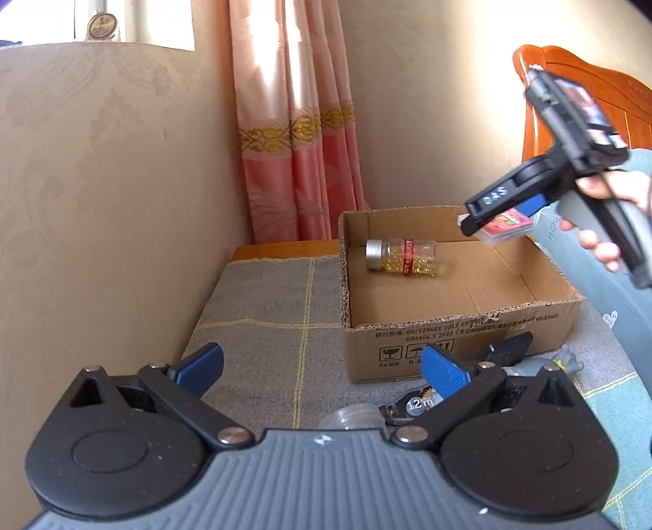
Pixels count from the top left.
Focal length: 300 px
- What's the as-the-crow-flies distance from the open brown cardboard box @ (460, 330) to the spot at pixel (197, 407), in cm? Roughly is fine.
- Approximately 23 centimeters.
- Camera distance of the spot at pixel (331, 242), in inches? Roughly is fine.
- That's 20 inches.
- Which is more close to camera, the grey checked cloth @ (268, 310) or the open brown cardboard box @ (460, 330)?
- The open brown cardboard box is nearer the lens.
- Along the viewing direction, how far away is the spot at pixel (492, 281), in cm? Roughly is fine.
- Approximately 36 centimeters.
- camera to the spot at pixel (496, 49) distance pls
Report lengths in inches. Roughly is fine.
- The depth is 30 inches.
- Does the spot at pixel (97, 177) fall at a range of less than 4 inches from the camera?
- Nope
